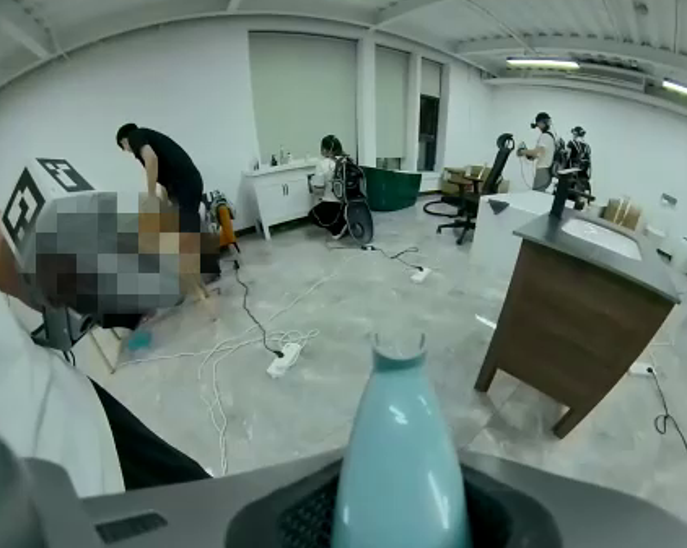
Point [261, 200] is how far from the camera (meters)?
=> 2.85
How far off is point [420, 260] from whoever took this picture (meters)?
=> 2.10
Point [498, 249] is how far from the camera (meters)?
=> 1.80
What's the camera depth reading for point [231, 218] (meters)?
=> 2.57
If I drew a straight line from point [223, 262] to point [616, 405], how long would it be (meters)?
=> 3.29
what depth is point [223, 262] at
Report lengths in meters.
=> 2.57
Point [616, 405] is how far from the camera (meters)?
=> 0.60
